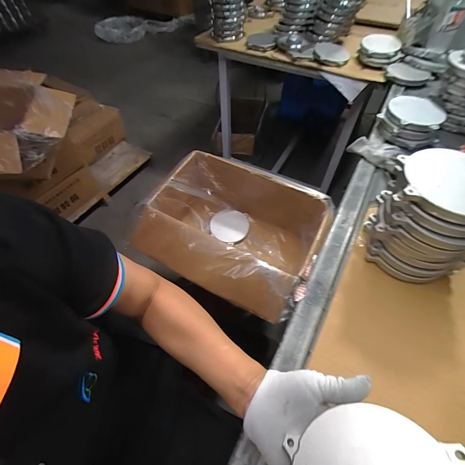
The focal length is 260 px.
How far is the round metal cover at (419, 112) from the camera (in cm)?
65.0
